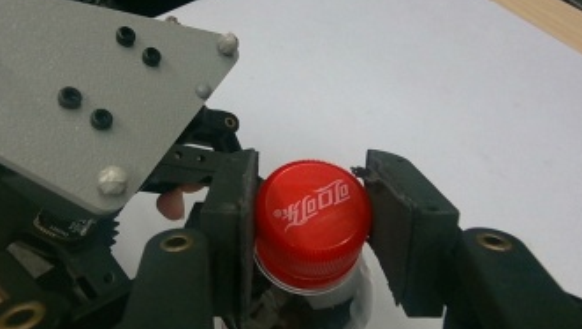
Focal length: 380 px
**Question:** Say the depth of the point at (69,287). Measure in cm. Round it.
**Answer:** 10 cm

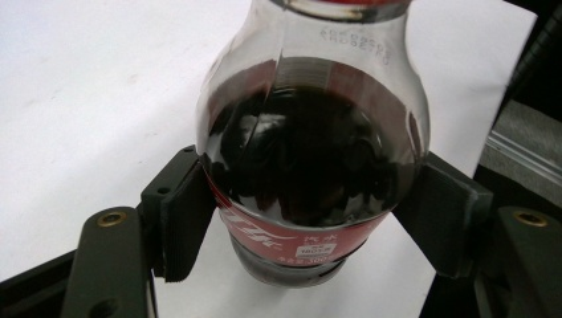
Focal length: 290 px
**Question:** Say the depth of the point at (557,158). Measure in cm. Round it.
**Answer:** 104 cm

